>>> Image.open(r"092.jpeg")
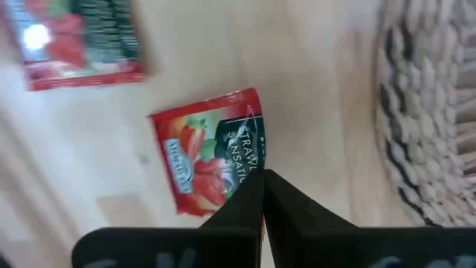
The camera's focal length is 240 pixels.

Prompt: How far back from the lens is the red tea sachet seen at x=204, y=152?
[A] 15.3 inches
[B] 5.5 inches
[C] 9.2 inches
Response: [B] 5.5 inches

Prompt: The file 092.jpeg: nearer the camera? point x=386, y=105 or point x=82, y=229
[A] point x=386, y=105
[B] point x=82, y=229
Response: [A] point x=386, y=105

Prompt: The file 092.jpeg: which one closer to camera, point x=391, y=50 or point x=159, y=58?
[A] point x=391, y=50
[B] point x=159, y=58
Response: [A] point x=391, y=50

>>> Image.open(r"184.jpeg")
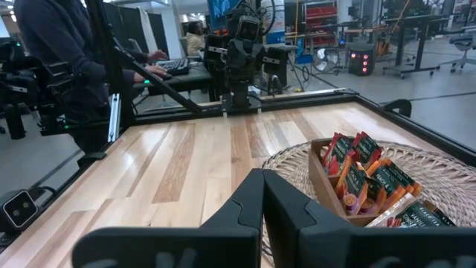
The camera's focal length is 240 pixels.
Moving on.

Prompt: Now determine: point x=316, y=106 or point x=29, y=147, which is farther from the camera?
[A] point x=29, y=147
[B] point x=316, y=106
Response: [A] point x=29, y=147

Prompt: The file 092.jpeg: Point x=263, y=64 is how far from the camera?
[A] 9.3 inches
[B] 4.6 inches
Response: [B] 4.6 inches

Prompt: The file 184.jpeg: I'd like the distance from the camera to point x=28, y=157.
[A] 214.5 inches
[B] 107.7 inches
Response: [B] 107.7 inches

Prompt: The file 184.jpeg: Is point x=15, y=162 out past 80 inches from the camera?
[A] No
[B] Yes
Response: [B] Yes

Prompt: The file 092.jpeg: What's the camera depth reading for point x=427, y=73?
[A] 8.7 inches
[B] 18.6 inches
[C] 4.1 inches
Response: [C] 4.1 inches

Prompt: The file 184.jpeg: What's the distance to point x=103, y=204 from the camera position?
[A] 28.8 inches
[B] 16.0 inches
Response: [B] 16.0 inches

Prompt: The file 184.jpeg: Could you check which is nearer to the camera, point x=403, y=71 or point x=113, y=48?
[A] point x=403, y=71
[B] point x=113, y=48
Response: [B] point x=113, y=48

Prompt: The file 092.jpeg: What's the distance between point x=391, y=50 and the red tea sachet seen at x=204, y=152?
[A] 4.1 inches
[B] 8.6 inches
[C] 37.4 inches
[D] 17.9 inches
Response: [A] 4.1 inches

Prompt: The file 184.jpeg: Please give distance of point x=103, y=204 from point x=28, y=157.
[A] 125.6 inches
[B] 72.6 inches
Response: [A] 125.6 inches

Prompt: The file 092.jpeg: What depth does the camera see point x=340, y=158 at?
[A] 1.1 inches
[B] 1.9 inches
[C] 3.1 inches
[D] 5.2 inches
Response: [D] 5.2 inches

